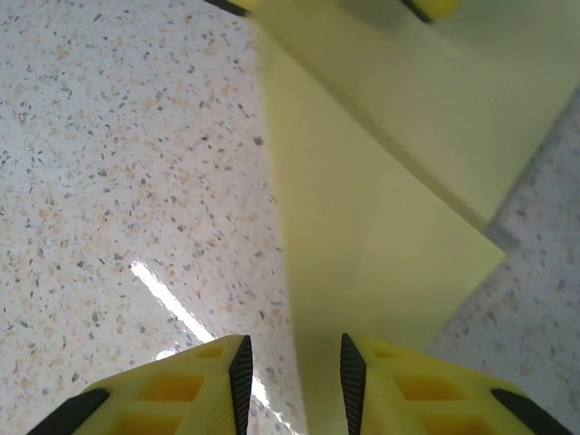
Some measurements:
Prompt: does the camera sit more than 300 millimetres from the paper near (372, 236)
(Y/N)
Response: N

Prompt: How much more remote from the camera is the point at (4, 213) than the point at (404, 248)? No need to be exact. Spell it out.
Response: Thirty-five millimetres

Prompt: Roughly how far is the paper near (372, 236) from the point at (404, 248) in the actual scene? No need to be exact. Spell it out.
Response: Twelve millimetres

